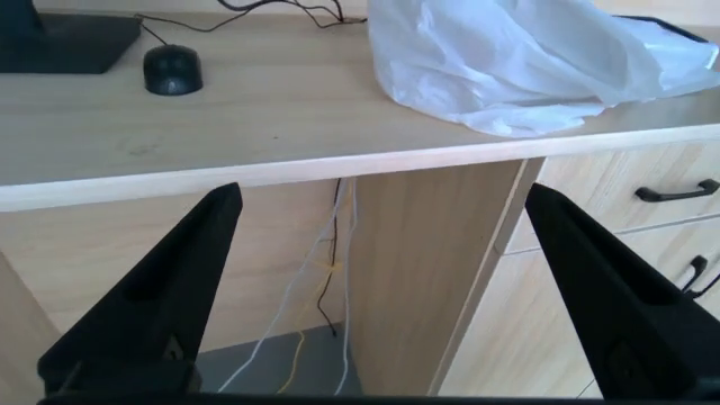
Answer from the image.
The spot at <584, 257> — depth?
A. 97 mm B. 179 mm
A.
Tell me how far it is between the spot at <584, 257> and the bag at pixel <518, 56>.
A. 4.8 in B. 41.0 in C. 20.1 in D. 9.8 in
D.
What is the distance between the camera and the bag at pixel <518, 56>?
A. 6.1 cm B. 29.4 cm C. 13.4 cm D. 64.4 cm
B.
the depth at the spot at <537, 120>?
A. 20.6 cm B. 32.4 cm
B.
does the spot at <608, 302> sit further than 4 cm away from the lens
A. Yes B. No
A.
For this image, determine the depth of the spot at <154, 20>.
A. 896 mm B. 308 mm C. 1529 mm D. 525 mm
D.
